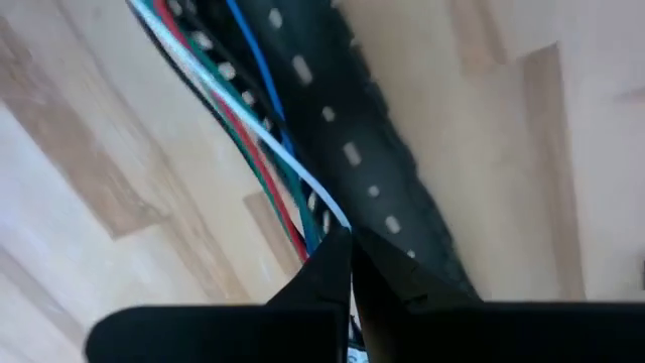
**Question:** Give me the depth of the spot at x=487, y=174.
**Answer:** 19.0 cm

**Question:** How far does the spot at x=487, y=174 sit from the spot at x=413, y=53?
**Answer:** 8.3 cm

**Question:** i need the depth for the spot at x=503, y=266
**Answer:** 21.5 cm

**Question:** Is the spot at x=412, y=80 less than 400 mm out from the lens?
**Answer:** Yes

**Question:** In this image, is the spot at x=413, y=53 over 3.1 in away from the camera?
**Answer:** Yes

